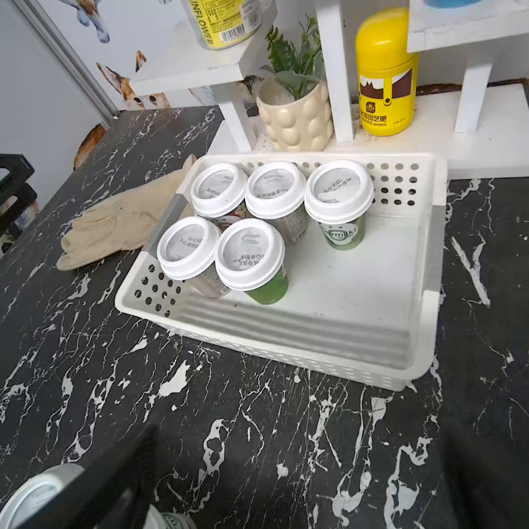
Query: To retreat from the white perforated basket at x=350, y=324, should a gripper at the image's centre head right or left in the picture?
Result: left
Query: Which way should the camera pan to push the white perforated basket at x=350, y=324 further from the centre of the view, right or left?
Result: left
